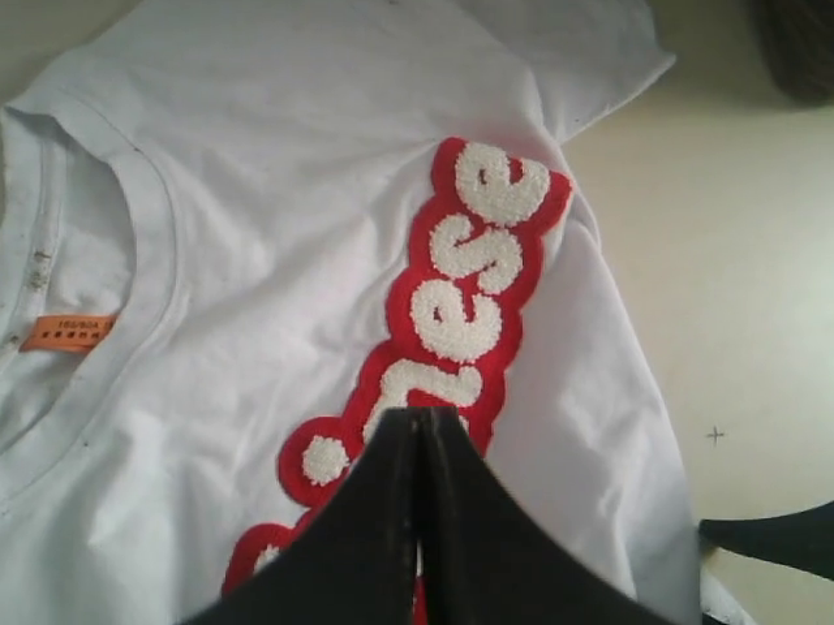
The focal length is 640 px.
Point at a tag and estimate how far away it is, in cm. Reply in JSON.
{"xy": [59, 332], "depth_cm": 27.6}
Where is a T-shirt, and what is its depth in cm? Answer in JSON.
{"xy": [317, 202], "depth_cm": 30.6}
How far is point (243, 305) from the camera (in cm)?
29.2
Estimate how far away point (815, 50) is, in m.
0.339
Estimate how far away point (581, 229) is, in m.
0.323
